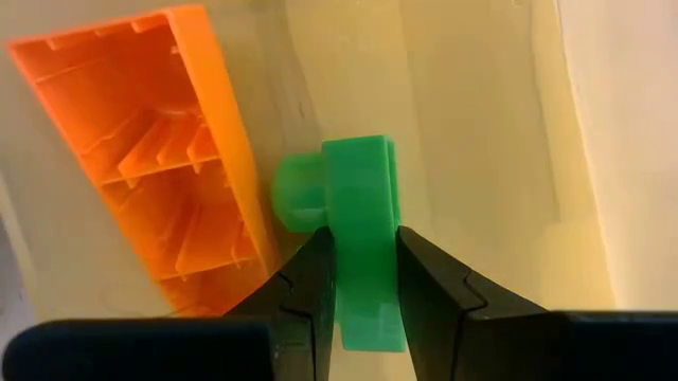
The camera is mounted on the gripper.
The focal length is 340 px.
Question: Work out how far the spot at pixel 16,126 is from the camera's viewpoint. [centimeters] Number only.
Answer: 12.0

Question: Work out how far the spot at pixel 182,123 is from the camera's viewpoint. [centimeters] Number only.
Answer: 10.7

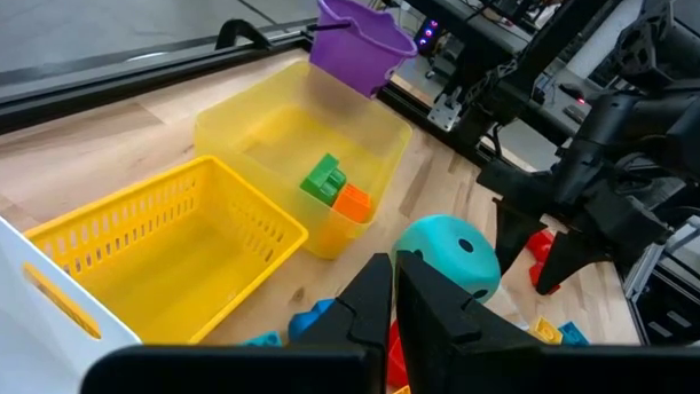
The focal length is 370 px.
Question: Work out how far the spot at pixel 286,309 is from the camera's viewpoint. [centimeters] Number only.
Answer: 31.6

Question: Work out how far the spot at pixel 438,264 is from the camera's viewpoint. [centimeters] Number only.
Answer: 32.1

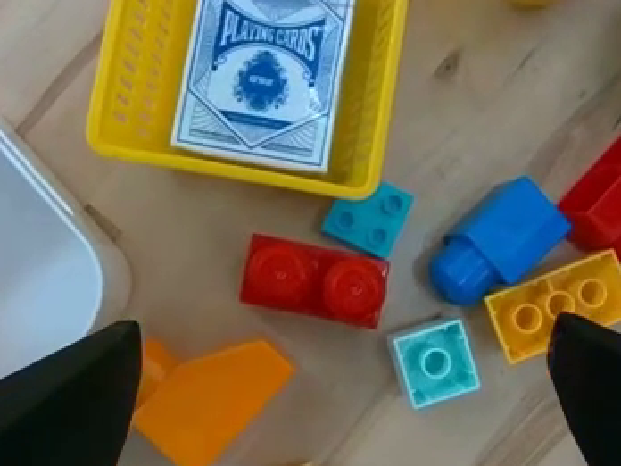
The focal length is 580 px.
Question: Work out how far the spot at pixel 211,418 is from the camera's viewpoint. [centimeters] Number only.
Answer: 23.7

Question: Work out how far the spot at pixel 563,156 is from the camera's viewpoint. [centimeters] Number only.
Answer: 28.9

